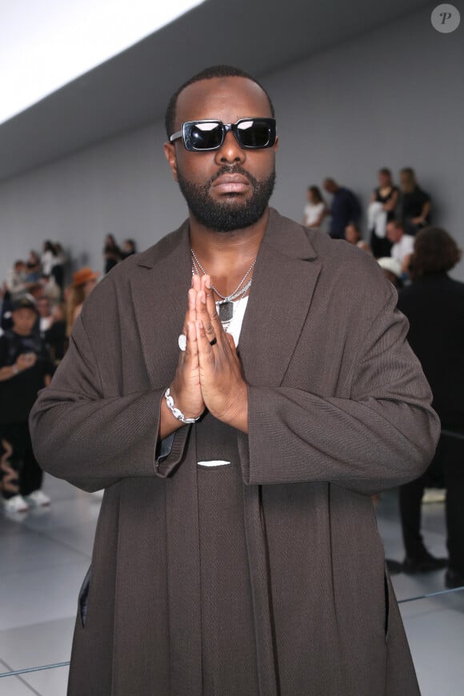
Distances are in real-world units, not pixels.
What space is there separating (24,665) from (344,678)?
191 cm

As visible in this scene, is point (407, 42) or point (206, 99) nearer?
point (206, 99)

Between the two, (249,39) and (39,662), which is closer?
(39,662)

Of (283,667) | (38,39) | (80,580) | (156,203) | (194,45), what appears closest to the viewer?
(283,667)

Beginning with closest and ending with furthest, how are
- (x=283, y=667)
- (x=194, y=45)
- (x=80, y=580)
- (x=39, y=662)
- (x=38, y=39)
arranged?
1. (x=283, y=667)
2. (x=39, y=662)
3. (x=80, y=580)
4. (x=38, y=39)
5. (x=194, y=45)

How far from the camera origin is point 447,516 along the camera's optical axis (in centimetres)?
496

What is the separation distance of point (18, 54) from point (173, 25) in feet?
6.78

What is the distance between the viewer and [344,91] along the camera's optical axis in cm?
1421

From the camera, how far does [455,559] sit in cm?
482

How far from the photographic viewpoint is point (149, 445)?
164 centimetres

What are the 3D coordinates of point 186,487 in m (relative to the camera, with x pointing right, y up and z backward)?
(-0.08, -0.25, -1.70)

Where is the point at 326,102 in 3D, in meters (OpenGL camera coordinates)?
(1.49, 3.87, -14.63)

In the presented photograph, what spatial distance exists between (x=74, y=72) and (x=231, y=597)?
13.8 metres

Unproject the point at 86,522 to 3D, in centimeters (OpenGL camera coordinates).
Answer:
(-87, -104, -559)

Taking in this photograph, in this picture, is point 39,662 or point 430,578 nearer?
point 39,662

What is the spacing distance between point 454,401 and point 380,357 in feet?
11.0

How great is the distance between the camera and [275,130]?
177cm

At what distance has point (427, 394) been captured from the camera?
167cm

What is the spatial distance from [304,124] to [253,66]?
4.39ft

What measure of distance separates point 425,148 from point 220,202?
11.6 metres

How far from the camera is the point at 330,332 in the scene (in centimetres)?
171

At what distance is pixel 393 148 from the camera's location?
1336 centimetres

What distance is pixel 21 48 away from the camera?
1155 cm
